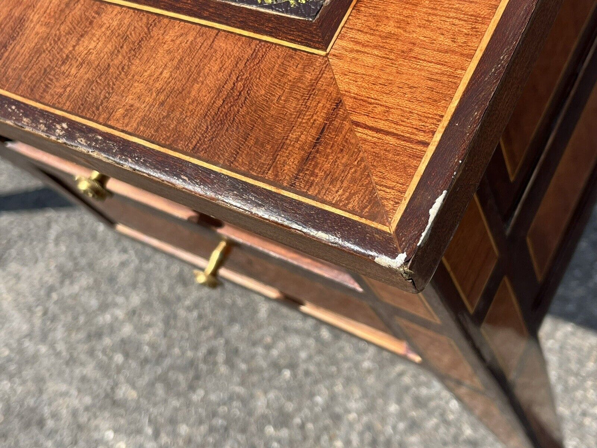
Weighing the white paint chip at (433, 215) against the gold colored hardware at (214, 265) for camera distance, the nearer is the white paint chip.
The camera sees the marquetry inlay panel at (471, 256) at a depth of 367mm.
